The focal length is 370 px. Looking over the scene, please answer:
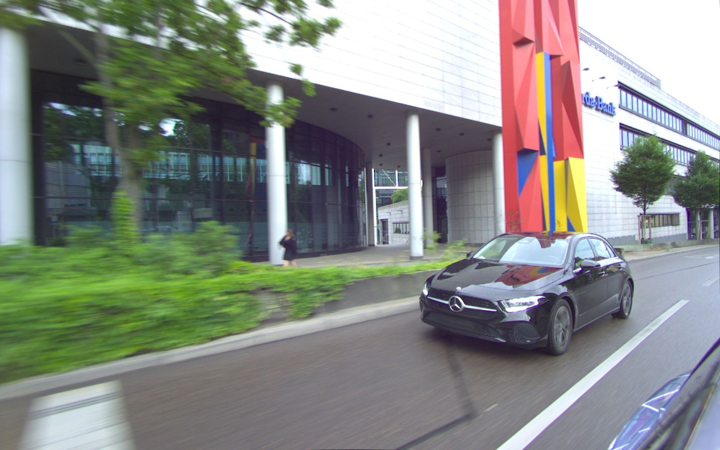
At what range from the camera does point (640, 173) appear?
24075 millimetres

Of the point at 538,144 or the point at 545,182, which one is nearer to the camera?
the point at 538,144

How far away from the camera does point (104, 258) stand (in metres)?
6.52

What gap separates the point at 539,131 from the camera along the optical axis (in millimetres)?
13856

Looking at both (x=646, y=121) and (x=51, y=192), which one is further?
(x=646, y=121)

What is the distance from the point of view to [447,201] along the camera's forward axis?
32.8m

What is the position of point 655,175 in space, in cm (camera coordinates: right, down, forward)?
(1904, -275, 2361)

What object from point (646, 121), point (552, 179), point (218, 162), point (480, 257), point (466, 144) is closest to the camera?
point (480, 257)

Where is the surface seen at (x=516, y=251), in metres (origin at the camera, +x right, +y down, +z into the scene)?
(2.90, 0.54, 6.70)

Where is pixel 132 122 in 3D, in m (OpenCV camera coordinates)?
(-3.98, -1.69, 6.65)

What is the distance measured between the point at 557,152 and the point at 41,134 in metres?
21.4

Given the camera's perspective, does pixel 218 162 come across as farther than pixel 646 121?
No

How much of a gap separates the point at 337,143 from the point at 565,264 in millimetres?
18703

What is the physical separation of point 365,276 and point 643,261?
14.7m

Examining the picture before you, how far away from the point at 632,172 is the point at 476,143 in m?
10.1

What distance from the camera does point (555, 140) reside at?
1634 cm

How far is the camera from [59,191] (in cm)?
1278

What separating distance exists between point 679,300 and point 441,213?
99.8 ft

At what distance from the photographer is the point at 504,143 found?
47.5 feet

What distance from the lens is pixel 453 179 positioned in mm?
31394

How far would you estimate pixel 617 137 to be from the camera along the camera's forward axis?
3243 centimetres

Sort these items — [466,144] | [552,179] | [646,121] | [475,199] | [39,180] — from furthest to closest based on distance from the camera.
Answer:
[646,121], [475,199], [466,144], [552,179], [39,180]

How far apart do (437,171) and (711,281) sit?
94.1 feet
